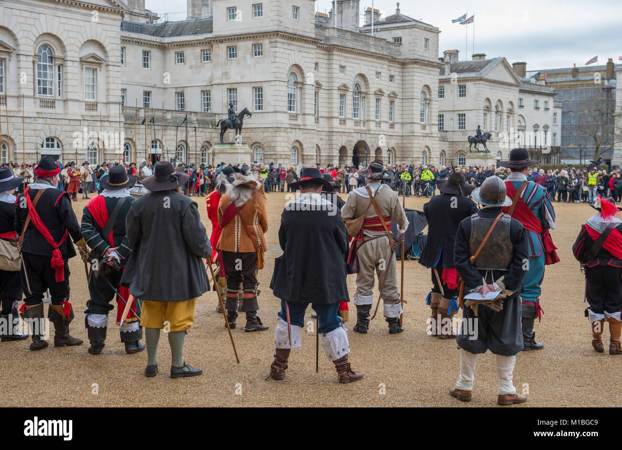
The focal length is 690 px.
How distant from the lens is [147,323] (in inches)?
265

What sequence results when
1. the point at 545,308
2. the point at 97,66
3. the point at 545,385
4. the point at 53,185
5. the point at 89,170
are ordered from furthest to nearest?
the point at 97,66
the point at 89,170
the point at 545,308
the point at 53,185
the point at 545,385

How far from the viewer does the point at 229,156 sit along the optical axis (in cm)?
4047

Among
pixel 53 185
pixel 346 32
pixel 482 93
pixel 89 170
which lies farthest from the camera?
pixel 482 93

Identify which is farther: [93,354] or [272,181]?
[272,181]

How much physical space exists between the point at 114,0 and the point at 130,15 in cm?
1911

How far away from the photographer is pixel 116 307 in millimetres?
9812

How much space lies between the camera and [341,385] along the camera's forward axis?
659 cm

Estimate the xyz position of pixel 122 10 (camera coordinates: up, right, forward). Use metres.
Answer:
(12.13, -10.66, 39.00)

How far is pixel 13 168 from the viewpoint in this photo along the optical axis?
86.3 ft

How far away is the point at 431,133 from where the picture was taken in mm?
63594

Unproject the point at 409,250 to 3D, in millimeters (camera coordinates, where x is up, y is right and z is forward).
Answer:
(-538, 2086, 14656)

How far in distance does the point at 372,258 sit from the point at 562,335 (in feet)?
8.24

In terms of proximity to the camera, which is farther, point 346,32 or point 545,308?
point 346,32

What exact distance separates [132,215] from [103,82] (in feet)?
113

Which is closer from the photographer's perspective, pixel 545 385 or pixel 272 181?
pixel 545 385

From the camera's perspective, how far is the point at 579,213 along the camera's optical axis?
28406 mm

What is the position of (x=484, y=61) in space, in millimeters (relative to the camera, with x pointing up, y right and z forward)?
(16518, 17608, 69938)

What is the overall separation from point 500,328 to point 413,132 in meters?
56.1

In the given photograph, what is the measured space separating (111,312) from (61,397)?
3.46 meters

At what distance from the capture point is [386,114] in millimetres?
59000

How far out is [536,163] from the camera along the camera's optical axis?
25.6 ft

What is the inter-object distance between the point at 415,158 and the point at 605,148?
28.2m
